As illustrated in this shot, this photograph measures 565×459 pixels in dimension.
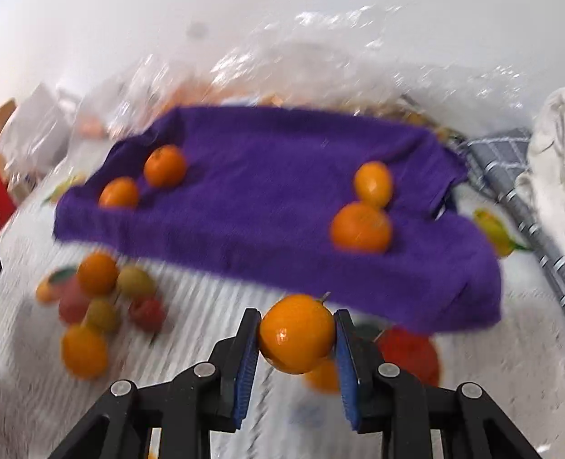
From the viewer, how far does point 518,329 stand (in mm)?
137

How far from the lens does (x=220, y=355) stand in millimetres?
85

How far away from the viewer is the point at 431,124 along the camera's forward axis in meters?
0.306

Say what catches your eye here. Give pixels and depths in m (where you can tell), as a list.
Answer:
- grey checked cloth [563, 282]
- purple towel [272, 209]: 0.227 m

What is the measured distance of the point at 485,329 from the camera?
0.469ft

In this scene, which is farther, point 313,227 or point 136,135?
point 136,135

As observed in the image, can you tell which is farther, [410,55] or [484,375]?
[410,55]

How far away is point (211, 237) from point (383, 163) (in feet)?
0.616

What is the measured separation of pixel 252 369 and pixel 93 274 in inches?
5.79

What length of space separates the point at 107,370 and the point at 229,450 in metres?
0.093

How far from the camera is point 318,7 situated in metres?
0.300

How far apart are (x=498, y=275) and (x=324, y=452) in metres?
0.153

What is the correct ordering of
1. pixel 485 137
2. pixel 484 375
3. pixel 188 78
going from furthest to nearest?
1. pixel 188 78
2. pixel 485 137
3. pixel 484 375

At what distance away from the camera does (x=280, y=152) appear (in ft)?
0.958

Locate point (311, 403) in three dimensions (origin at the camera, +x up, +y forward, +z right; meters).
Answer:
(-0.092, 0.126, 0.015)

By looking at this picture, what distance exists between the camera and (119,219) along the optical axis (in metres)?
0.185

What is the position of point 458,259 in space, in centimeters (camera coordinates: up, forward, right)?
(-1.7, 14.4, 10.6)

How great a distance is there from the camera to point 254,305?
17.0 cm
